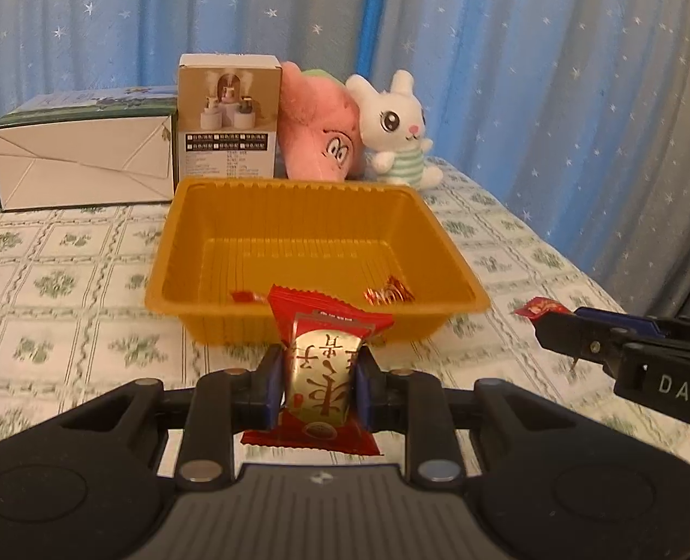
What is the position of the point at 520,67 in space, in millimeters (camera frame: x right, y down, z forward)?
(393, -457, 746)

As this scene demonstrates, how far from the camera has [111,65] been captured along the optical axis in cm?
66.3

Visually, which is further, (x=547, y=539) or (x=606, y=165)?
(x=606, y=165)

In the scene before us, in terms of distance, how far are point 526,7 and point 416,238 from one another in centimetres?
65.5

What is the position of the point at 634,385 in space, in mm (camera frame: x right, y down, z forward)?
(110, 42, 122)

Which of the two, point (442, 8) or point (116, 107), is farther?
point (442, 8)

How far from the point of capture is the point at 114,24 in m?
0.611

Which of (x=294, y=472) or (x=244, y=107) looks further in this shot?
(x=244, y=107)

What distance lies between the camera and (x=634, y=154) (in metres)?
0.879

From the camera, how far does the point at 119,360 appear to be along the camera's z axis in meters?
0.298

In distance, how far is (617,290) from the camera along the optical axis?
3.605ft

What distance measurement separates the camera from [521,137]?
0.849m

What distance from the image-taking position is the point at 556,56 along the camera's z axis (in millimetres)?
726

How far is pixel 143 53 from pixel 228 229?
0.564m

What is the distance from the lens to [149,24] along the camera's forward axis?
0.655 meters

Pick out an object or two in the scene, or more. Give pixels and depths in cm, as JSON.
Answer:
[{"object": "pink plush", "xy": [318, 132], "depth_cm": 54.8}, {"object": "white box", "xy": [81, 164], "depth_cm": 43.2}, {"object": "white bunny plush", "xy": [394, 129], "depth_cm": 54.0}, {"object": "small brown carton", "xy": [228, 118], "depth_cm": 48.5}, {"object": "gold candy", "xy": [323, 374], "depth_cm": 13.5}, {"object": "orange tray", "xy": [201, 314], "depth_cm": 27.1}]

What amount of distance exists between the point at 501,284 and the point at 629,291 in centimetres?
93.5

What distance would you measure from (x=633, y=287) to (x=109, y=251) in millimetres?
1347
